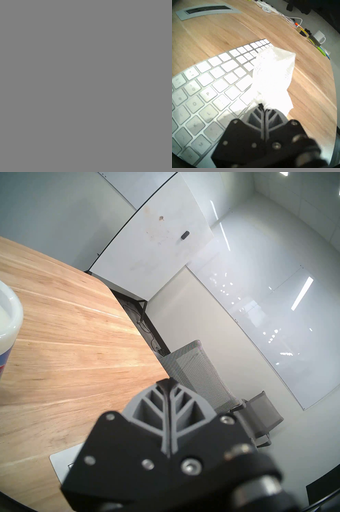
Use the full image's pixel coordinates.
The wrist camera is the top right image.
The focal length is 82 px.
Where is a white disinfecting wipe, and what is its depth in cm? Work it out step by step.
Location: (273, 75)
Endpoints: (253, 79), (290, 81)
Apparent size = sqrt((290 - 253)^2 + (81 - 79)^2) = 37 px
True size ≈ 6.2 cm
Distance from the camera = focal length * true size / apparent size = 82 * 6.2 / 37 = 13.7 cm
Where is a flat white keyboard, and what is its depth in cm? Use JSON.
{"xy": [209, 89], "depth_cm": 9.7}
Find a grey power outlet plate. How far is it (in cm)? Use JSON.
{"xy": [209, 10], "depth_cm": 21.1}
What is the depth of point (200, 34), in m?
0.144
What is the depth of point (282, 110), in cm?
11.7
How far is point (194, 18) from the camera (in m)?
0.162
